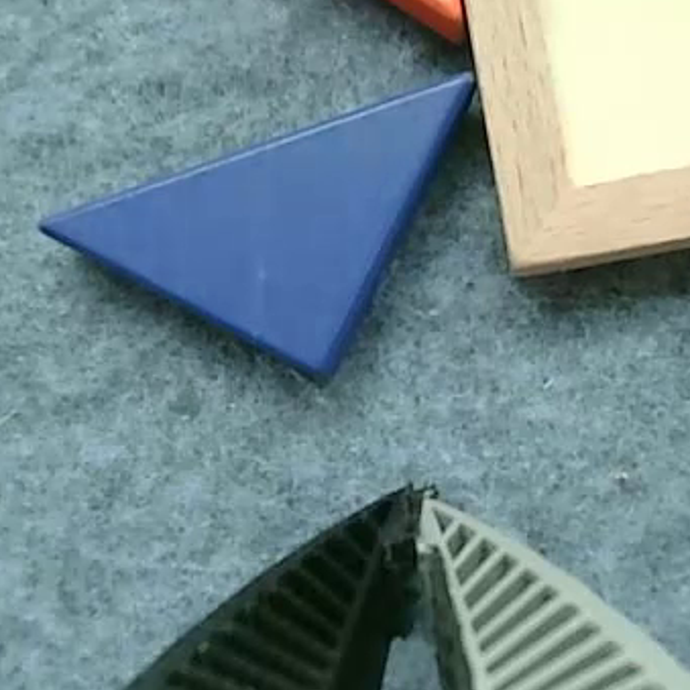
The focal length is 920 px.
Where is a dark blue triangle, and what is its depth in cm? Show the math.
Position in the image: (271, 239)
Opposite edges: (254, 146), (332, 371)
Size in the image = sqrt((332 - 254)^2 + (371 - 146)^2) = 238 px
Physical size ≈ 3.3 cm
Distance from the camera = focal length * physical size / size in the image = 920 * 3.3 / 238 = 12.8 cm
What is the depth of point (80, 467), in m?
0.139
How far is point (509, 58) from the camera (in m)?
0.127
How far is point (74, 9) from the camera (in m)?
0.143
